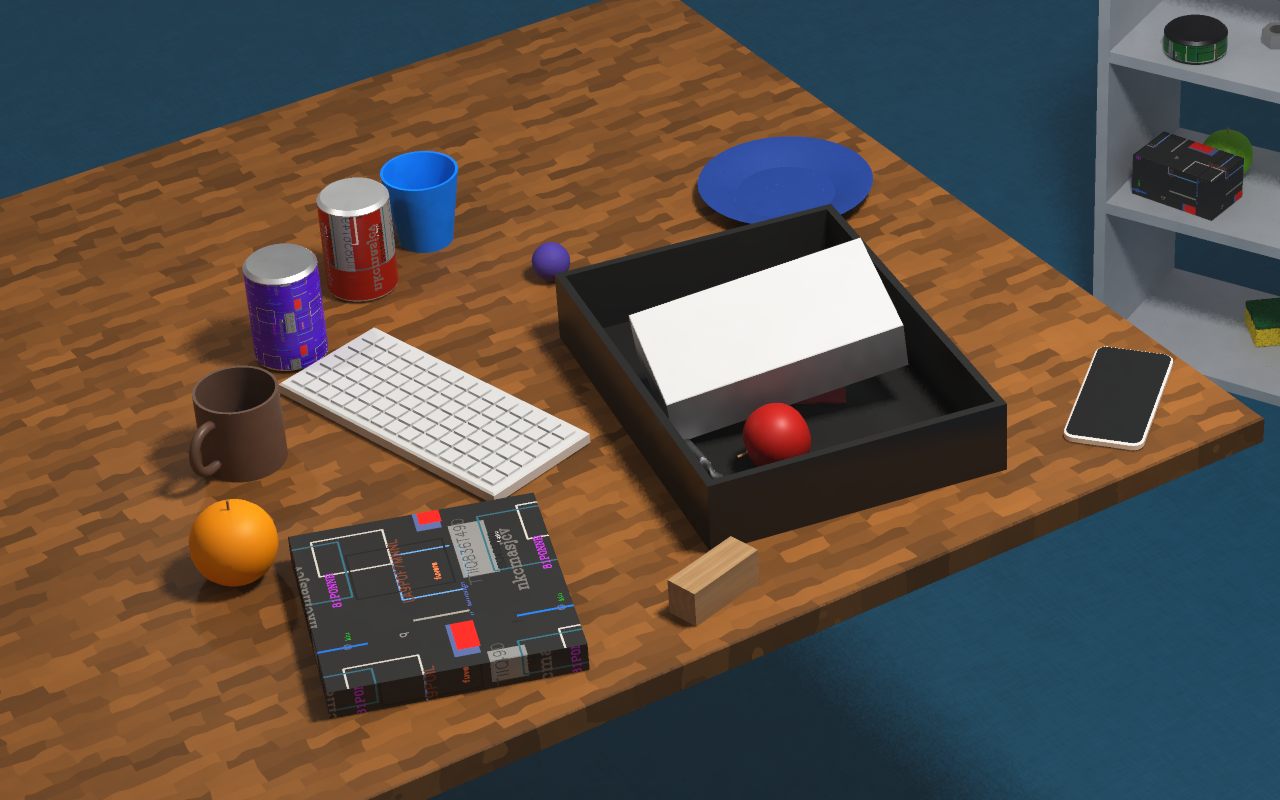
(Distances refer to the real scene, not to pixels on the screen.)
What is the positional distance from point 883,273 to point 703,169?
364 mm

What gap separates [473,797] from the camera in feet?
13.73

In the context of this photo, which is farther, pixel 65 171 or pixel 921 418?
pixel 65 171

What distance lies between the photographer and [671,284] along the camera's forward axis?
135.75 inches

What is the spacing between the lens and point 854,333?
323.4cm

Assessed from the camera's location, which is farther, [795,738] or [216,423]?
[795,738]

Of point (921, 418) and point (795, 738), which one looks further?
point (795, 738)

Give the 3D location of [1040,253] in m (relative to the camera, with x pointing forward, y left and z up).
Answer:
(5.139, -0.601, 0.220)

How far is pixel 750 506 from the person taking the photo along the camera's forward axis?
311.7 centimetres

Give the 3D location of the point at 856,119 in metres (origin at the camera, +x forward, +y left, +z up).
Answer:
(5.504, -0.348, 0.451)

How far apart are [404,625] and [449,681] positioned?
0.08 meters

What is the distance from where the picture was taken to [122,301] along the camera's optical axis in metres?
3.54

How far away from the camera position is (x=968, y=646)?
4.37 meters

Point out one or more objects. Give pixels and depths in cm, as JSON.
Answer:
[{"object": "box", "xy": [769, 339], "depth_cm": 324.4}, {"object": "keyboard", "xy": [435, 415], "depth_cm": 330.8}]

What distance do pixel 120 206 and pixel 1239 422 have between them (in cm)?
124.0

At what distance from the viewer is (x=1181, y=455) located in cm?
321.9

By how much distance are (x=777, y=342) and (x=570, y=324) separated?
25.0cm

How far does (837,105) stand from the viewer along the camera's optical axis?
5545 millimetres
